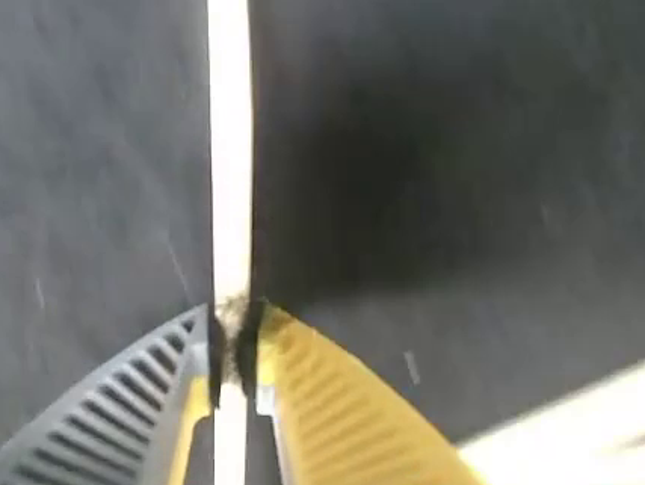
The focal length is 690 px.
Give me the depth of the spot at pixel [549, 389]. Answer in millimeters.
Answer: about 149 mm
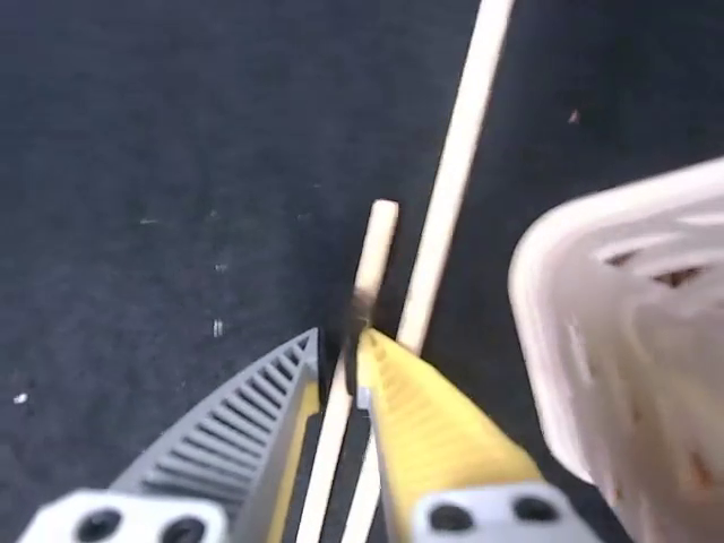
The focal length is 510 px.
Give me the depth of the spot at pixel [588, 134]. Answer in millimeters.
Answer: about 117 mm
